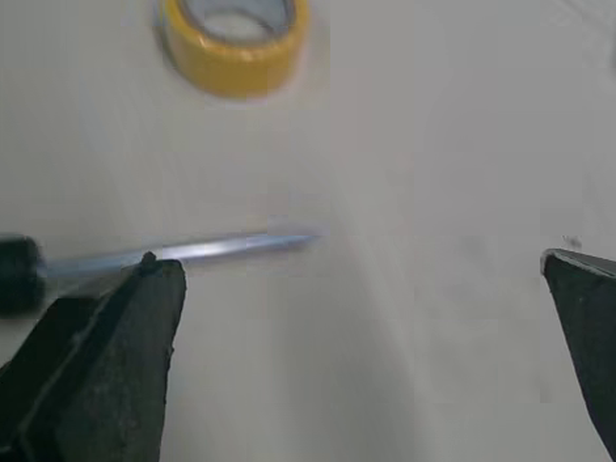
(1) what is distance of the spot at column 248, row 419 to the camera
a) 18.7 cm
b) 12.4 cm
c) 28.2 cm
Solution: b
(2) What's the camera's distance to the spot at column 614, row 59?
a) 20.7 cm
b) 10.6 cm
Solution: a
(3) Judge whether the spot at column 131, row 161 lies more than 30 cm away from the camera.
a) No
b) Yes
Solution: a
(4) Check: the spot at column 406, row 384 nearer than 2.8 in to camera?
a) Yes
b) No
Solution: b
